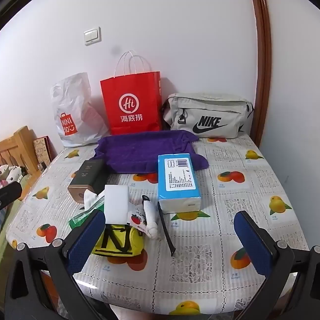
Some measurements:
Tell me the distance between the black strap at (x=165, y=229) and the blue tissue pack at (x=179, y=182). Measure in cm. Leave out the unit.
10.7
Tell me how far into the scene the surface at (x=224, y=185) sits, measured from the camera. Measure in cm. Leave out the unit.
38.6
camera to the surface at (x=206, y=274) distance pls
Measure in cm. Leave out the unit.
20.6
